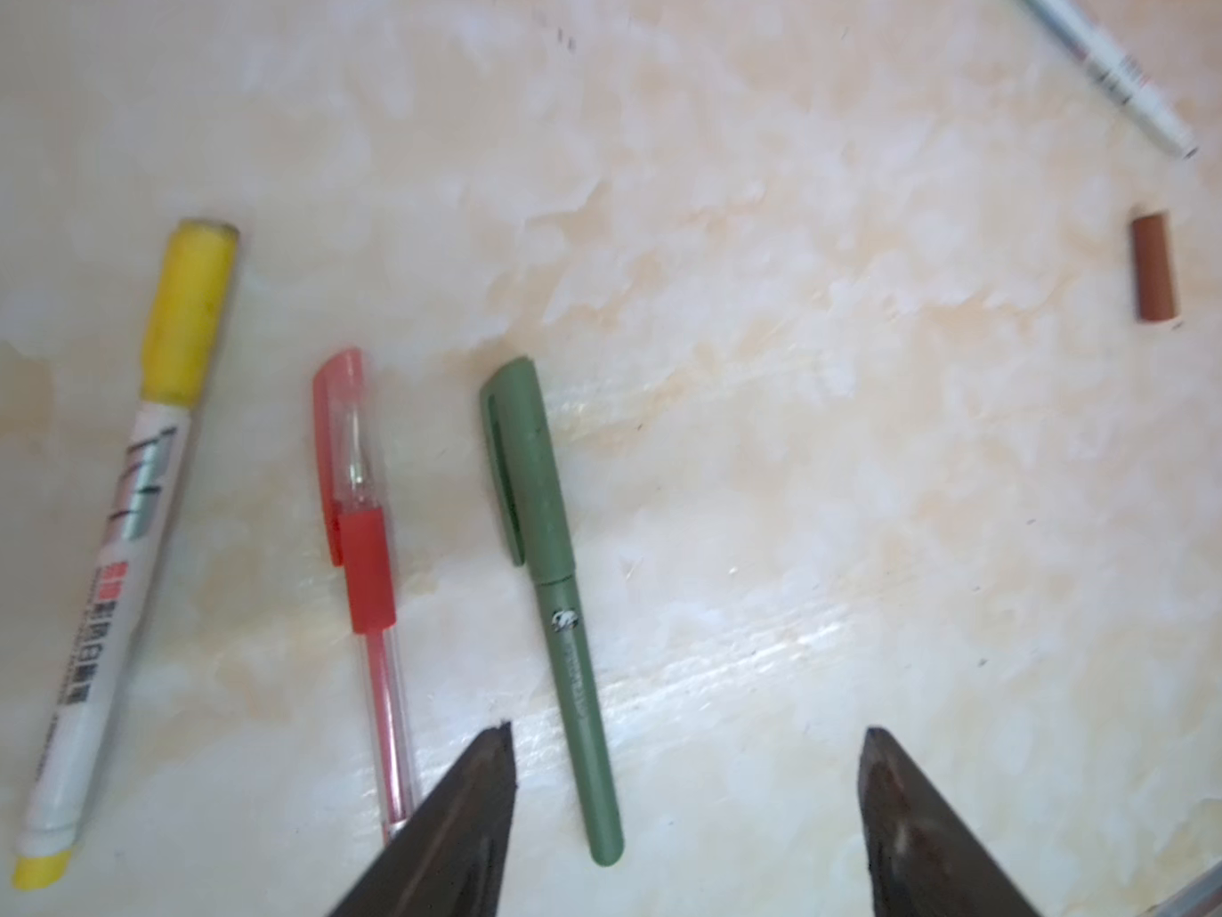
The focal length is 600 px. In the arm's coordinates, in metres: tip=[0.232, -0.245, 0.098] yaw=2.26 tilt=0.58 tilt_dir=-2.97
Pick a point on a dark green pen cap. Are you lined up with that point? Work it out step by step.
Dark green pen cap: pixel (516, 427)
Spot straight below the gripper: (585, 605)
Gap right in the picture ≈ -0.020 m
Gap up in the picture ≈ 0.049 m
Picture right, in the arm's axes = (cos(yaw), sin(yaw)) = (cos(2.26), sin(2.26)) = (-0.636, 0.772)
Picture up, in the arm's axes = (-sin(yaw), cos(yaw)) = (-0.772, -0.636)
Move = gap right * picture right + gap up * picture up = -0.020 * (-0.636, 0.772) + 0.049 * (-0.772, -0.636) = (-0.025, -0.047) m
New position = tip + move = (0.232, -0.245) + (-0.025, -0.047) = (0.207, -0.292) m
Length of the move = sqrt((-0.025)^2 + (-0.047)^2) = 0.053 m
Lined up (within 0.02 m)? 0.053 >= 0.02, so no
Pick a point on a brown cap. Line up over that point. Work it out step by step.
Brown cap: pixel (1152, 253)
Spot straight below the gripper: (585, 605)
Gap right in the picture ≈ 0.232 m
Gap up in the picture ≈ 0.117 m
Picture right, in the arm's axes = (cos(yaw), sin(yaw)) = (cos(2.26), sin(2.26)) = (-0.636, 0.772)
Picture up, in the arm's axes = (-sin(yaw), cos(yaw)) = (-0.772, -0.636)
Move = gap right * picture right + gap up * picture up = 0.232 * (-0.636, 0.772) + 0.117 * (-0.772, -0.636) = (-0.238, 0.105) m
New position = tip + move = (0.232, -0.245) + (-0.238, 0.105) = (-0.006, -0.140) m
Length of the move = sqrt((-0.238)^2 + 0.105^2) = 0.260 m
Lined up before moving (within 0.02 m)? 0.260 >= 0.02, so no
